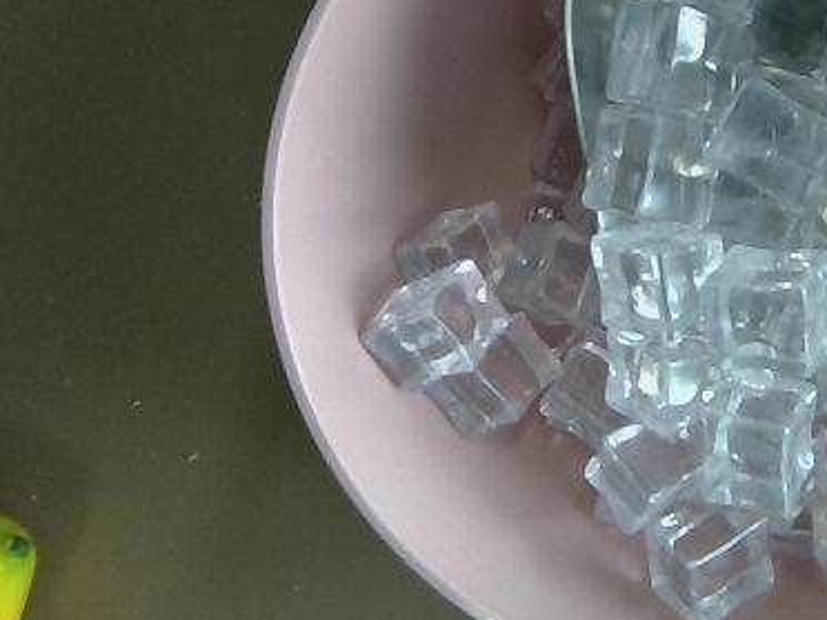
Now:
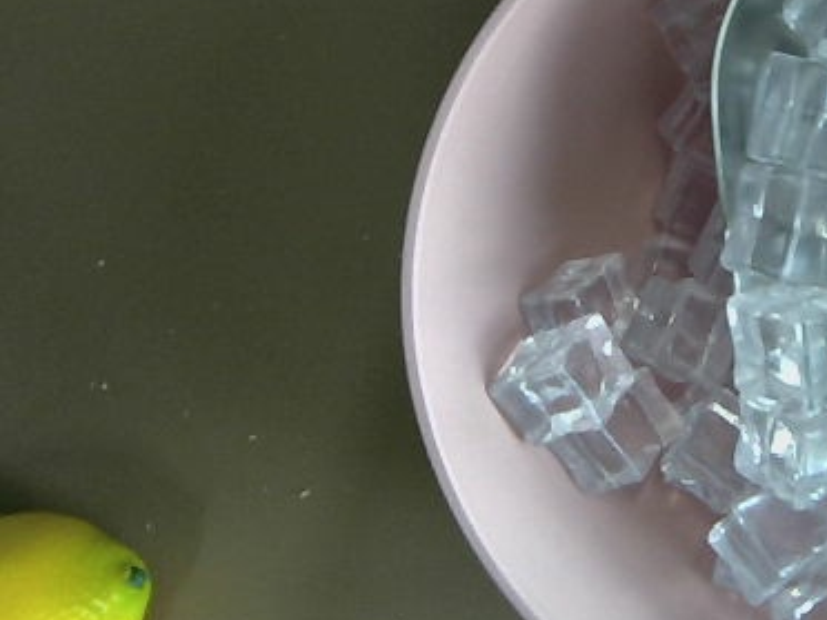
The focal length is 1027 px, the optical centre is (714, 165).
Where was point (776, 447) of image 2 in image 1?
[643, 379]
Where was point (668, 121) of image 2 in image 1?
[540, 71]
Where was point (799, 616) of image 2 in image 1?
[673, 542]
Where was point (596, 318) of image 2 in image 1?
[468, 264]
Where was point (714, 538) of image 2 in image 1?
[590, 473]
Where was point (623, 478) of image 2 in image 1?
[501, 420]
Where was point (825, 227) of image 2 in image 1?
[683, 165]
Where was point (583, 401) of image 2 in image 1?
[456, 345]
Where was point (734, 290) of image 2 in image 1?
[599, 229]
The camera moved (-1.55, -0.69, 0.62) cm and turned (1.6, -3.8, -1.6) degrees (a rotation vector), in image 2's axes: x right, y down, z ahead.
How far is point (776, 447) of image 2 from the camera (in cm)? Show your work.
In image 1: (643, 379)
Lens distortion: small
Without the rotation = (643, 379) rotated by (-1.6, 3.8, 1.6) degrees = (705, 407)
Shift in x = 705 - 776 = -71 px
Pixels from centre = 705 - 714 = -9 px
Depth = (focal length * move right - pixels from centre * move ahead) / shift = (1027 * (-1.55) - (-9) * 0.62) / (-71) = (-1591.85 - (-5.58)) / (-71) = -1586.27 / (-71) = 22.3 cm
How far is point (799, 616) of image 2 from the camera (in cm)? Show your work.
In image 1: (673, 542)
Lens distortion: small
Without the rotation = (673, 542) rotated by (-1.6, 3.8, 1.6) degrees = (730, 574)
Shift in x = 730 - 799 = -69 px
Pixels from centre = 730 - 714 = 16 px
Depth = (focal length * move right - pixels from centre * move ahead) / shift = (1027 * (-1.55) - 16 * 0.62) / (-69) = (-1591.85 - 9.92) / (-69) = -1601.77 / (-69) = 23.2 cm
